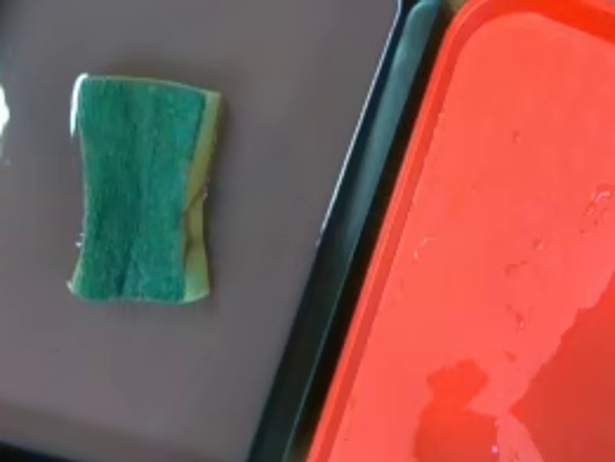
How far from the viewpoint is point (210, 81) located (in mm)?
339

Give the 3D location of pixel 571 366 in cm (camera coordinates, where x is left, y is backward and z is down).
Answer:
(-13.0, -37.3, 6.6)

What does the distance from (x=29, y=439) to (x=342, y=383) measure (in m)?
0.137

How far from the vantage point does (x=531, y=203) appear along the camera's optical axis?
36.1 centimetres

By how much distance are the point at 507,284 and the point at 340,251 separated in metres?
0.085

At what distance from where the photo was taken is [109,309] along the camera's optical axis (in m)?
0.346

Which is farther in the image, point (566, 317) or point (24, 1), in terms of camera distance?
point (566, 317)

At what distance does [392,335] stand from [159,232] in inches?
4.69

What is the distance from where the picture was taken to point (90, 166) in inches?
12.26

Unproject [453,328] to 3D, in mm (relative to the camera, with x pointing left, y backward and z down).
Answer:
(-70, -364, 46)

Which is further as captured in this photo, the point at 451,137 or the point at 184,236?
the point at 451,137

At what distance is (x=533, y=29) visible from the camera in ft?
1.154

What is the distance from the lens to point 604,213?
36.5 centimetres

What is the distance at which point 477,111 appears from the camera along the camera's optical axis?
13.91 inches

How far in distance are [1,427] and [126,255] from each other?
3.86 inches

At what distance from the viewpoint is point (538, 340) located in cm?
36.9

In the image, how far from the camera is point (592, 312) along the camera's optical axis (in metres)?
0.371

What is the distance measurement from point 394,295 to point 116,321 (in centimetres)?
12.5

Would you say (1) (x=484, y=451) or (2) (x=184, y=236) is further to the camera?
(1) (x=484, y=451)

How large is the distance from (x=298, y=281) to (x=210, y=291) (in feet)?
0.128

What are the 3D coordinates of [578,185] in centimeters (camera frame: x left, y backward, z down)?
(-13.2, -36.3, -2.2)
